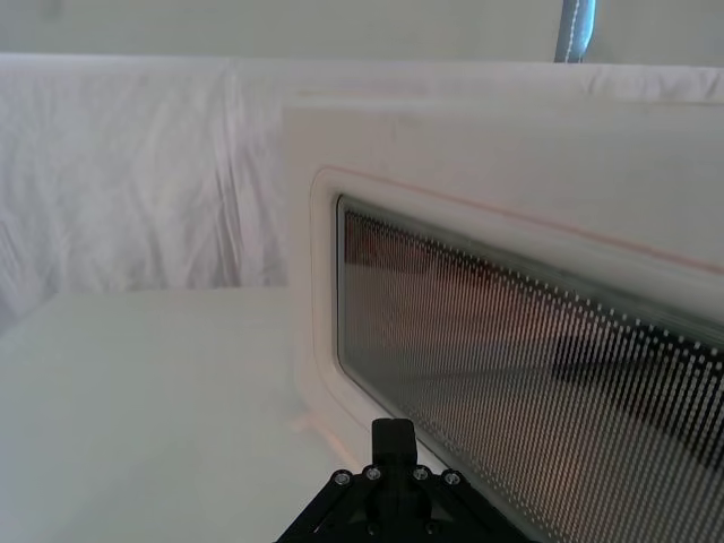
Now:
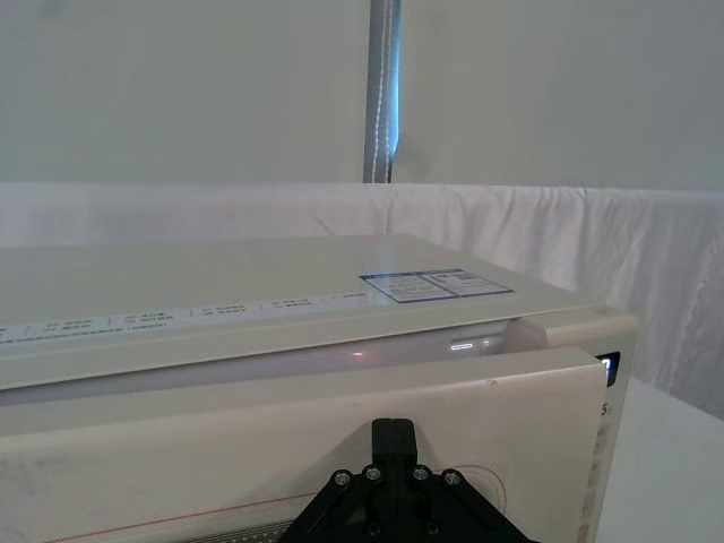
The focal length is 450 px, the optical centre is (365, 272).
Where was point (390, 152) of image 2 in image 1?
[582, 47]
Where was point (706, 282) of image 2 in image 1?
out of view
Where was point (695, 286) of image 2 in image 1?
out of view
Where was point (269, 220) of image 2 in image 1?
[489, 91]
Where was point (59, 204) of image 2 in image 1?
[344, 74]
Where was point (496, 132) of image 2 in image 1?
[700, 23]
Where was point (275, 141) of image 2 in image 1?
[477, 40]
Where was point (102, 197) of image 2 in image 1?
[371, 70]
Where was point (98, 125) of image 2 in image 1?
[341, 29]
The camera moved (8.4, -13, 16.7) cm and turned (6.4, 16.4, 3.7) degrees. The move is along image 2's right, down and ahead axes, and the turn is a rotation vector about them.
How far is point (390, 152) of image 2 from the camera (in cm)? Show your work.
In image 1: (582, 47)
Lens distortion: small
Without the rotation = (582, 47) rotated by (-6.4, -16.4, -3.7) degrees = (422, 114)
Parallax in y = 114 − 152 = -38 px
Pixels from centre = 114 − 272 = -158 px
Depth = (focal length × move down − pixels from centre × move ahead) ÷ parallax = (450 × (-13) − (-158) × 16.7) ÷ (-38) = (-5850 − (-2638.6)) ÷ (-38) = -3211.4 ÷ (-38) = 84.5 cm
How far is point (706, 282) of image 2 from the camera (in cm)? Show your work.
In image 1: out of view, so can't triangulate
Depth by eye ≈ 92.8 cm
